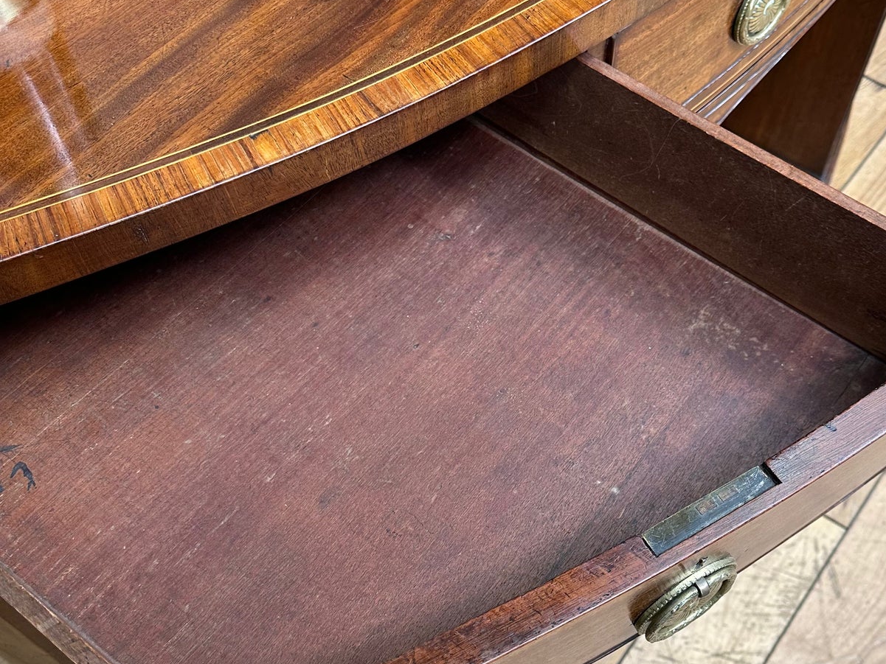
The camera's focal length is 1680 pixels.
how big is the brass object at pixel [708, 509] lengthwise
Answer: 7.0 centimeters.
